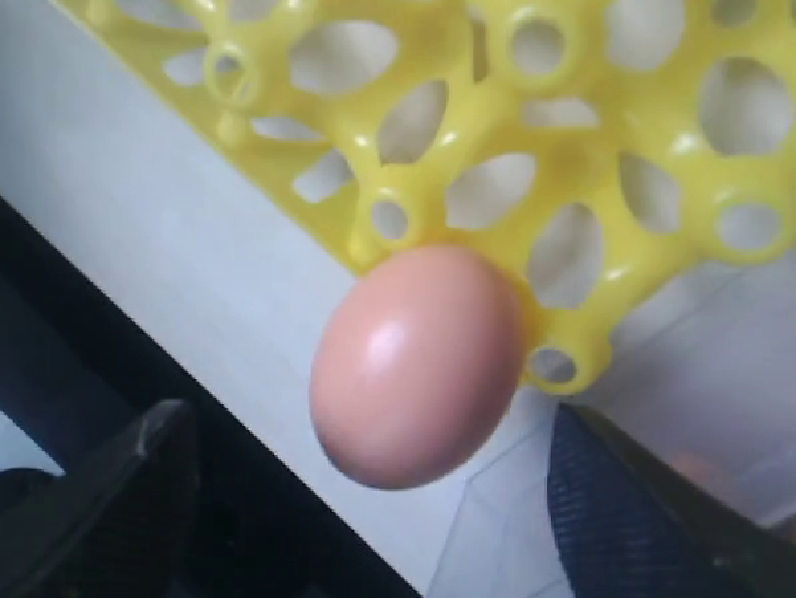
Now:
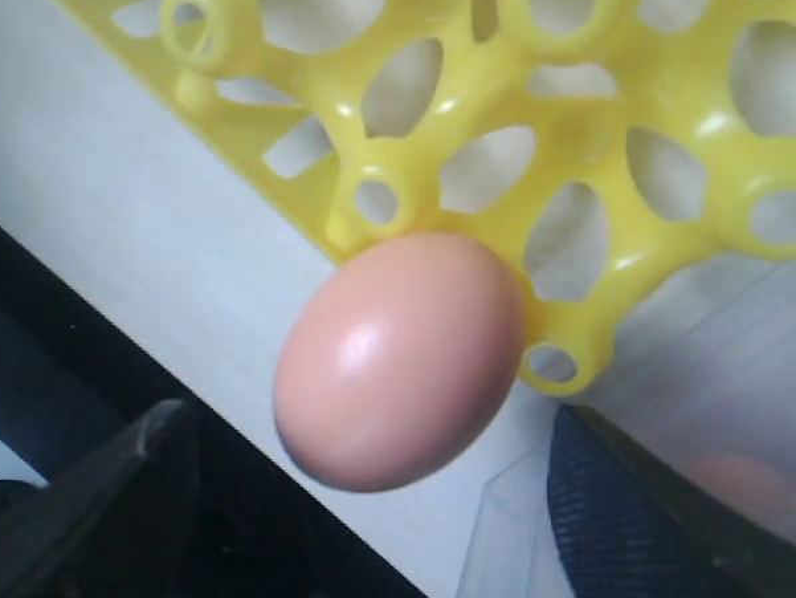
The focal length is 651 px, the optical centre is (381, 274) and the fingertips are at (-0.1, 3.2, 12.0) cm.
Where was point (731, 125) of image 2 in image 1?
[698, 146]
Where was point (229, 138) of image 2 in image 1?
[262, 168]
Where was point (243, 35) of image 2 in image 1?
[273, 81]
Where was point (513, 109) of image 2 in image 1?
[510, 138]
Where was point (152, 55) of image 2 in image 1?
[196, 99]
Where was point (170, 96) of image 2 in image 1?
[211, 133]
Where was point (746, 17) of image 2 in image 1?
[714, 55]
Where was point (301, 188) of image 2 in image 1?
[326, 211]
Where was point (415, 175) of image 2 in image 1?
[423, 196]
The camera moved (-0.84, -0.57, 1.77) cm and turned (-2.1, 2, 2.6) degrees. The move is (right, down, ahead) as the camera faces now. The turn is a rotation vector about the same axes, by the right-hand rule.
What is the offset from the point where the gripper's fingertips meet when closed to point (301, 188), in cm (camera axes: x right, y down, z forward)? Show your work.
Same point in image 1: (326, 211)
Lens distortion: small
Corrected for the turn = (326, 211) rotated by (2.1, -2, -2.6) degrees = (299, 190)
Disparity in x = 299 − 301 = -2 px, too small to triangulate
Depth by eye ≈ 13.8 cm
Right of the camera = (x − centre x) × depth ÷ focal length = (301 − 381) × 13.8 ÷ 651 = -1.7 cm
Down from the camera = (y − centre y) × depth ÷ focal length = (188 − 274) × 13.8 ÷ 651 = -1.8 cm
Offset = (right, down, depth) − fingertips = (-1.7, -1.8, 13.8) − (-0.1, 3.2, 12.0) = (-1.6, -5.0, 1.8) cm
If I closed now, would that point be between the fingertips? no
